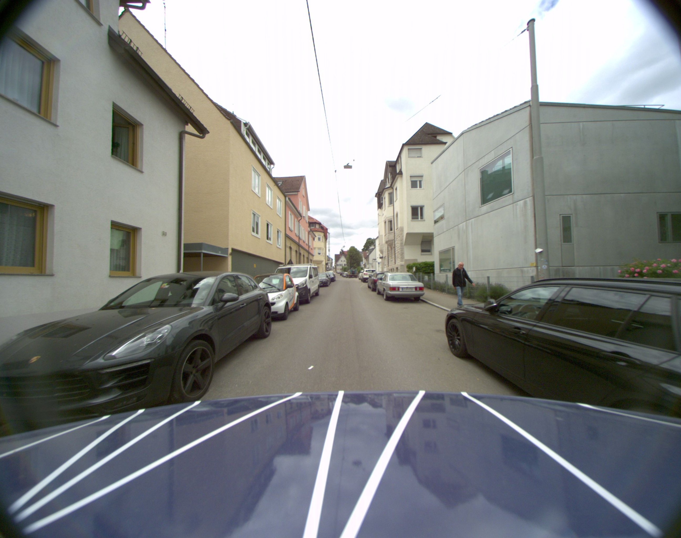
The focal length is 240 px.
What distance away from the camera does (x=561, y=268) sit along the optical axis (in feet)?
31.4

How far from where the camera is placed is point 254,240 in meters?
14.7

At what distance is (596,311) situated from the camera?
2.09 meters

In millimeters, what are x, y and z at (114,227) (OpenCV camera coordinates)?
(-5526, -1070, 5822)

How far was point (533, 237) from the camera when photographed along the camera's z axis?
32.2ft

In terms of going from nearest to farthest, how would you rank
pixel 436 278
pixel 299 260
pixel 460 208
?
pixel 460 208 → pixel 436 278 → pixel 299 260

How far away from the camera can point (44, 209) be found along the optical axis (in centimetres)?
446

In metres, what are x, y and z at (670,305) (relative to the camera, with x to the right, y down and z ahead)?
(2.51, 0.26, 1.83)

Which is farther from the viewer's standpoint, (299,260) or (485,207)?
(299,260)

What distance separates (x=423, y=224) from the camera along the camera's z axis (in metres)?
23.9

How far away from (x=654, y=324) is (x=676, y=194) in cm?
1417

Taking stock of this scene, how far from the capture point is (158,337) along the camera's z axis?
2713mm

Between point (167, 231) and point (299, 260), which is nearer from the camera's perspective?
point (167, 231)

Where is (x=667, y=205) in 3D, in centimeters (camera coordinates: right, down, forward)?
(1304, -264, 956)

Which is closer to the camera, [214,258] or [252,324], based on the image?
[252,324]

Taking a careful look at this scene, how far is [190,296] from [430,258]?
23.9 metres

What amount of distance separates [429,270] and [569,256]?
11.8 m

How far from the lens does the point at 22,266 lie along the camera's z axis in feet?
14.7

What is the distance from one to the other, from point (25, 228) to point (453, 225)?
681 inches

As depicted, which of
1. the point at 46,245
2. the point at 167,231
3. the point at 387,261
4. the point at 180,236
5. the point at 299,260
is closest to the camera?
the point at 46,245

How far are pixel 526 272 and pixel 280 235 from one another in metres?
17.3

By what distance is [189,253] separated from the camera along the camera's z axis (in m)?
9.48

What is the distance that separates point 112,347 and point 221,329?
1.35 meters
